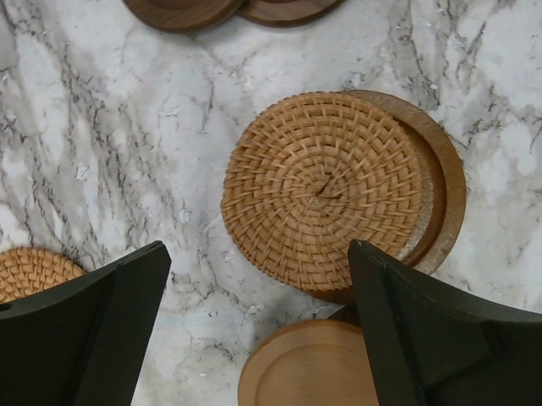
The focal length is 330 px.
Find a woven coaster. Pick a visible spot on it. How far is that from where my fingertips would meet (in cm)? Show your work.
Where the fingertips would meet: at (258, 248), depth: about 14.9 cm
Woven coaster: at (324, 172), depth: about 16.2 cm
Forward = object depth - fingertip depth = 16.2 - 14.9 = 1.3 cm
Right of the fingertips: about 3.2 cm
Down from the fingertips: about -3.5 cm
Total distance = sqrt(forward^2 + right^2 + down^2) = sqrt(1.3^2 + 3.2^2 + (-3.5)^2) = 4.9 cm
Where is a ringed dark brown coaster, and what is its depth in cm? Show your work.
Position in the image: (272, 13)
Edges: (238, 13), (326, 13)
Apparent span = 326 - 238 = 88 px
True span: about 4.5 cm
Depth = focal length * true span / apparent span = 330 * 4.5 / 88 = 16.9 cm
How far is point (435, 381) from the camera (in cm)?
7.3
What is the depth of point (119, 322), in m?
0.101
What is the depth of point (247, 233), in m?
0.170
